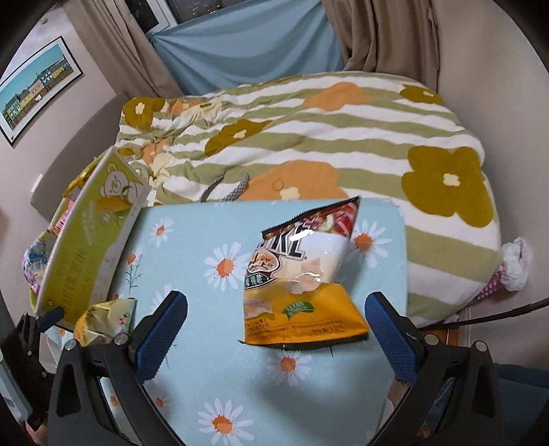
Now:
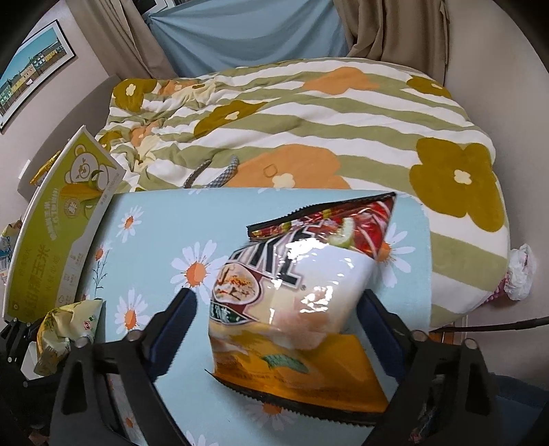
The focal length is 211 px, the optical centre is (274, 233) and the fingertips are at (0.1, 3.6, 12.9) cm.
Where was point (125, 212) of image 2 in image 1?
[155, 223]
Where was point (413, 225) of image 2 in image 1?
[391, 222]
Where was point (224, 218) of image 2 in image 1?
[245, 224]
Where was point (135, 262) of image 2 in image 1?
[169, 263]
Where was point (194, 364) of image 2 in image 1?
[229, 337]
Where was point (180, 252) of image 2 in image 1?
[212, 252]
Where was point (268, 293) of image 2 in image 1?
[284, 264]
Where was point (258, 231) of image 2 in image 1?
[271, 233]
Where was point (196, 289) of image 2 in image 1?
[226, 278]
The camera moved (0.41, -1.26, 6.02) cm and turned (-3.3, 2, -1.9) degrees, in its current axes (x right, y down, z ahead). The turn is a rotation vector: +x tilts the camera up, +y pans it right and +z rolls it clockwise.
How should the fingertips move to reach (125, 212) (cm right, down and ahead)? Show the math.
Match in image 1: (155, 223)
Lens distortion: too large to triangulate
Depth ~ 25.1 cm
Right of the camera ~ -21.7 cm
Down from the camera ~ -2.9 cm
Offset = (right, down, depth) - fingertips = (-21.7, -2.9, 25.1) - (0.1, 3.6, 12.9) = (-21.8, -6.5, 12.2) cm
Between the fingers? no
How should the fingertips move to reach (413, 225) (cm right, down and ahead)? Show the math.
Match in image 1: (391, 222)
Lens distortion: too large to triangulate
Depth ~ 14.8 cm
Right of the camera ~ 11.6 cm
Down from the camera ~ -0.7 cm
Offset = (right, down, depth) - fingertips = (11.6, -0.7, 14.8) - (0.1, 3.6, 12.9) = (11.5, -4.3, 1.9) cm
Between the fingers? no
